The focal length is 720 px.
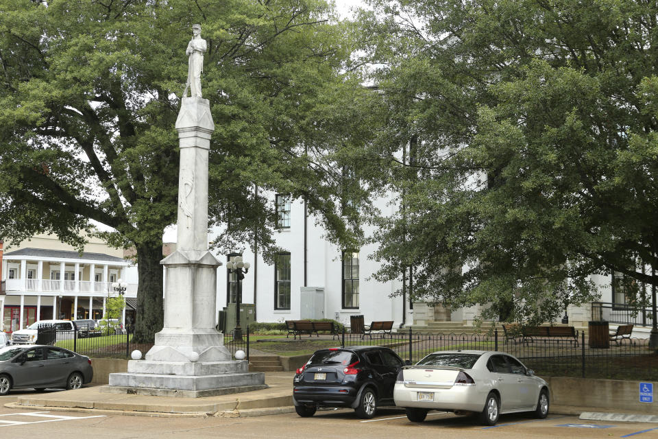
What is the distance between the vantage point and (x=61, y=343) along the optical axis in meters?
31.8

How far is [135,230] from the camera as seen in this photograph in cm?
2370

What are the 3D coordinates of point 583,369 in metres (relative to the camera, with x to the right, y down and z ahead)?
(6.58, 3.87, 18.48)

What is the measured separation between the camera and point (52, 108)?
24.0 m

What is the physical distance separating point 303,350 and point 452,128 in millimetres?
12769

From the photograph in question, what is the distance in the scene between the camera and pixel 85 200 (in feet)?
90.9

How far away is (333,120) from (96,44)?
819cm

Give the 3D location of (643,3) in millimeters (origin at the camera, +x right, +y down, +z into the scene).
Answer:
(7236, -4953, 16438)

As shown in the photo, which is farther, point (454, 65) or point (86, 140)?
point (86, 140)

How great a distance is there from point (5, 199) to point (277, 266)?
944 inches

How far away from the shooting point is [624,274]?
21.6 metres

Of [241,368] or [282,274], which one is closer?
[241,368]

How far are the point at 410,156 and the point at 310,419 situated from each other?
9761mm

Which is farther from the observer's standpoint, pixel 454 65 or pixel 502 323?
pixel 502 323

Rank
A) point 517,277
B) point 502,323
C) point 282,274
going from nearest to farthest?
point 517,277
point 502,323
point 282,274

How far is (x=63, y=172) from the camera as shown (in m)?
25.4

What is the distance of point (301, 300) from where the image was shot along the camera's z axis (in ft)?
152

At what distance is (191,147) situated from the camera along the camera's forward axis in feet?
61.7

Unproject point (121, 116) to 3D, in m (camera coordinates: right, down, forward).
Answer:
(-7.44, -3.67, 25.66)

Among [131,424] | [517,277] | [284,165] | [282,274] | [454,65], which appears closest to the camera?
[131,424]

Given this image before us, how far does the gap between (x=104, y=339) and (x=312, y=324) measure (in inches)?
396

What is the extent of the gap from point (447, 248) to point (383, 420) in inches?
239

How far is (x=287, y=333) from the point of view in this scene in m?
39.1
